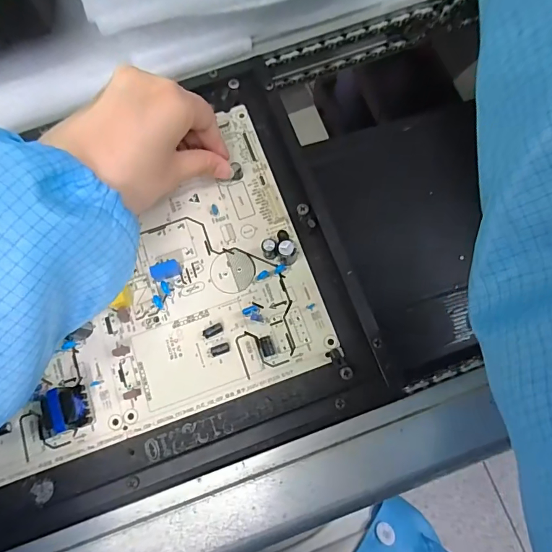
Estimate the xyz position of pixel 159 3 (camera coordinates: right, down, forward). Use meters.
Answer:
(-0.070, -0.165, 0.245)

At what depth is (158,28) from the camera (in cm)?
26.9

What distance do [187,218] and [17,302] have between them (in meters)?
0.139

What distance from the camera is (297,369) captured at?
258 mm

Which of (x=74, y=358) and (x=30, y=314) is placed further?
(x=74, y=358)

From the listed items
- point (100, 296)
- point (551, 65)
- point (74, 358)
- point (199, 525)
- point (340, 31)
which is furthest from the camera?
point (340, 31)

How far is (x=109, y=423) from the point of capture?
9.91 inches

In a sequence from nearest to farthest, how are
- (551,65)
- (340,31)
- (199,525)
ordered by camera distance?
(551,65)
(199,525)
(340,31)

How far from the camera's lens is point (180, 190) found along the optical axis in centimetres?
28.9

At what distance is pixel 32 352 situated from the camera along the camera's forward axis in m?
0.180

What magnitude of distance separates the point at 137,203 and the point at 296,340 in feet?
0.419

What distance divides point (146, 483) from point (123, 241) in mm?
143

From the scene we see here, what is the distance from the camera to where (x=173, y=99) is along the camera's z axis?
0.204m

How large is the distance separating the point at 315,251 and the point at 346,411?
0.105 m

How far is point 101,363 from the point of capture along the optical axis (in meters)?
0.262

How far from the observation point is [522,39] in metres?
0.174

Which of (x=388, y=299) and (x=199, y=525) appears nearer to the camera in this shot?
(x=199, y=525)

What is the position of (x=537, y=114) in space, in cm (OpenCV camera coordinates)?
(10.6, -6.6, 16.4)

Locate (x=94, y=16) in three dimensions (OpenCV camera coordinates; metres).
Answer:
(-0.107, -0.154, 0.240)

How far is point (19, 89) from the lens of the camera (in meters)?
0.286

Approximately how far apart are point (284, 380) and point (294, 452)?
0.139 ft

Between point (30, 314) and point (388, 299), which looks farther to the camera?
point (388, 299)

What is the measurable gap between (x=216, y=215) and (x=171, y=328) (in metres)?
0.084
